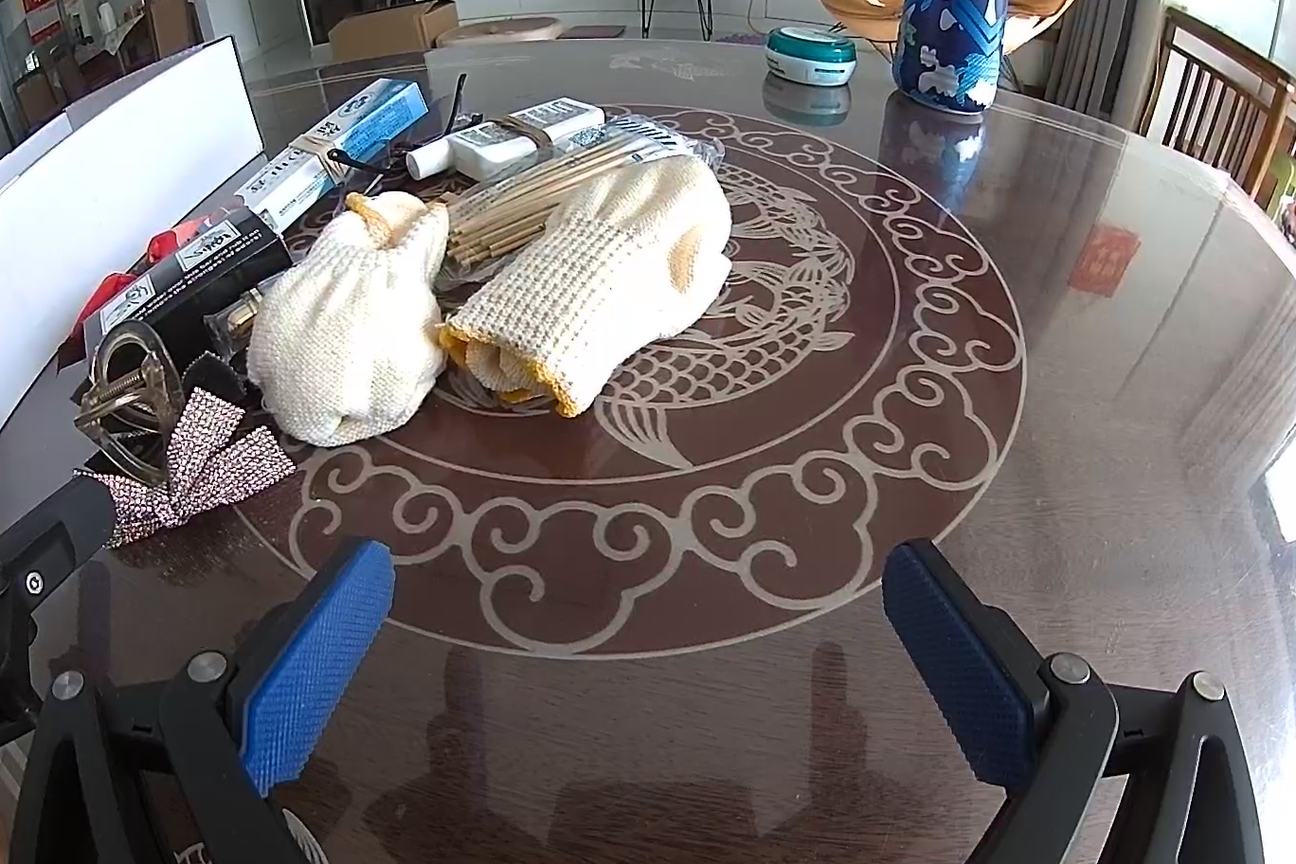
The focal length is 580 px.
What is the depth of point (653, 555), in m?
0.146
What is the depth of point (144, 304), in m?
0.177
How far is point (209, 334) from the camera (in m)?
0.183
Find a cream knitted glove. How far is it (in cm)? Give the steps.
Location: (626, 263)
Opposite edges: (546, 228), (657, 339)
Apparent size = √((657 - 546)² + (339 - 228)²) = 157 px
Physical size ≈ 5.1 cm
Distance = focal length · physical size / apparent size = 580 · 5.1 / 157 = 18.8 cm
